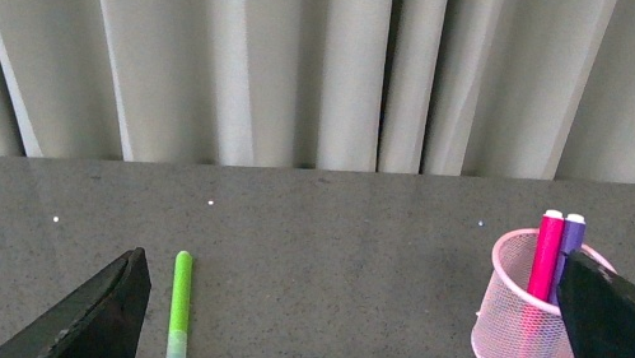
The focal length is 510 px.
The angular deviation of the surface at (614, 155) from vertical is 4°.
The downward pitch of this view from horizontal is 32°.
